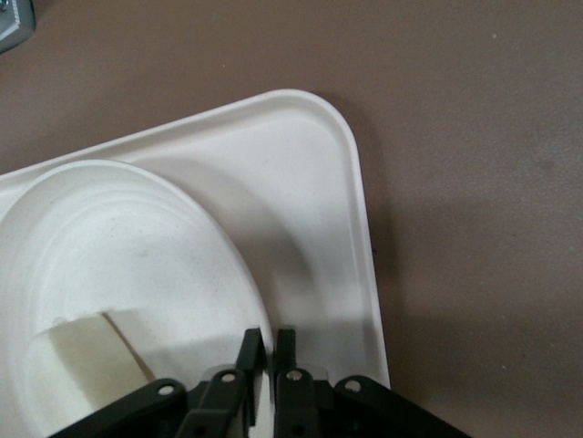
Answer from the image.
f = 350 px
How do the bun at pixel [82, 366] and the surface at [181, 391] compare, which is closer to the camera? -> the surface at [181, 391]
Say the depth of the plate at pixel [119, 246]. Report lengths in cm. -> around 19.1cm
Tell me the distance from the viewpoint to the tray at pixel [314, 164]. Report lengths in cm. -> around 15.4cm
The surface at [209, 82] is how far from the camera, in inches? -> around 7.1in
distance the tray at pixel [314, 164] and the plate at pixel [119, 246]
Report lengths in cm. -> around 11.7cm
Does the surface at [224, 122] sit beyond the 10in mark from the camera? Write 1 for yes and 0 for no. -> 0
